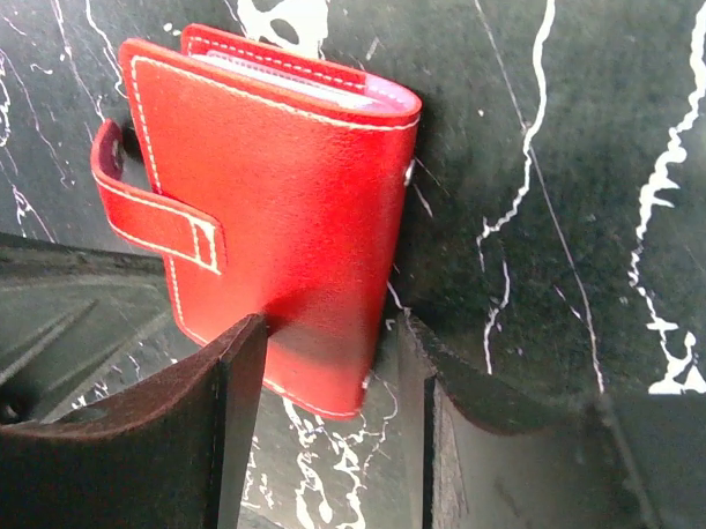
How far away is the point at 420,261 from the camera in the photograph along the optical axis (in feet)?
0.46

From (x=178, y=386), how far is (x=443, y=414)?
0.05 metres

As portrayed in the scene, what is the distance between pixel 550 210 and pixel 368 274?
4.7cm

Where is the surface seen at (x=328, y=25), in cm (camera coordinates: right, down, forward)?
(-0.6, -5.7, 12.0)

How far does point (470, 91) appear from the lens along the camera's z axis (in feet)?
0.36

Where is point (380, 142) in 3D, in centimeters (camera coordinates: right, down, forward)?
(0.6, -2.6, 10.6)

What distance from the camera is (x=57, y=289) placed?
0.540 ft

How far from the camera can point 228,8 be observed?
13.3 cm

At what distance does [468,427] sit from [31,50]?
0.684 feet

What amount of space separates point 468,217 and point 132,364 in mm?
216

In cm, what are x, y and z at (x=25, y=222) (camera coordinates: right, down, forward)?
(-16.8, -2.2, 25.6)

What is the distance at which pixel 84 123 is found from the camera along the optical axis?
19.0 centimetres

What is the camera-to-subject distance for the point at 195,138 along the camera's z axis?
122 millimetres

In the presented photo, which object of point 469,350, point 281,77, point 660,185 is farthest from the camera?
point 469,350

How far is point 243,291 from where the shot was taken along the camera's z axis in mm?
149

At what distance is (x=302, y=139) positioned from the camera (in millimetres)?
110

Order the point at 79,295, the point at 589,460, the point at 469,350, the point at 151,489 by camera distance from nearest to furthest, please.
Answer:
the point at 589,460
the point at 151,489
the point at 469,350
the point at 79,295

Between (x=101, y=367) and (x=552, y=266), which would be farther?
(x=101, y=367)

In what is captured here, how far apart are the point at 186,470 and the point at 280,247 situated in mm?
66

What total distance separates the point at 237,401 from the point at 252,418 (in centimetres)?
2.2

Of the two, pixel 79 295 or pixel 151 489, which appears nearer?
pixel 151 489

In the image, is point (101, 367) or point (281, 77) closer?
point (281, 77)

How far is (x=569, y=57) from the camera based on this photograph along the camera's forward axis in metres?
0.10
